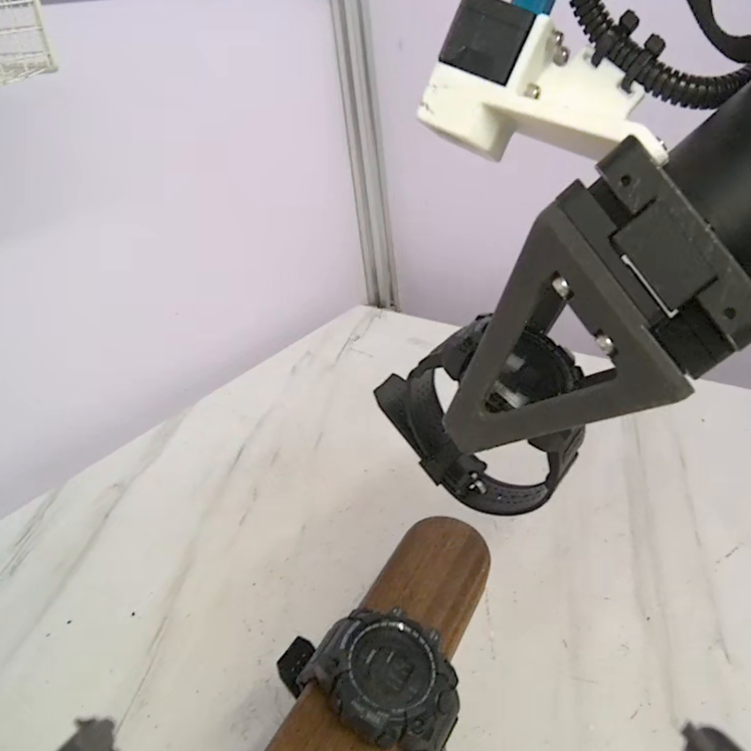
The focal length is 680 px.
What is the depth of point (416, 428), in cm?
26.7
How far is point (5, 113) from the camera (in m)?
0.536
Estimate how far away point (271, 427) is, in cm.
65.4
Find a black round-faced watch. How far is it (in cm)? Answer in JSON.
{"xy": [377, 665], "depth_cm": 28.9}
